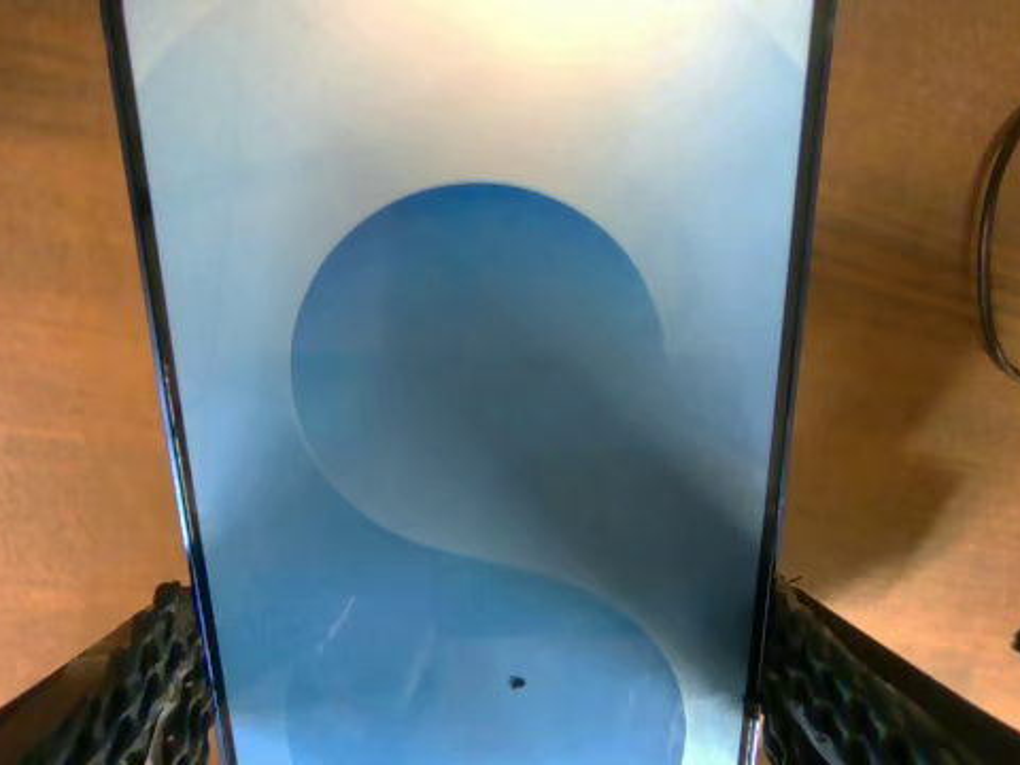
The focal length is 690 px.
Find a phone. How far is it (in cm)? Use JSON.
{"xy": [472, 192], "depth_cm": 7.6}
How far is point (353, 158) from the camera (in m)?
0.075
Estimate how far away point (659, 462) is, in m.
0.085
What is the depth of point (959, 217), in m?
0.299
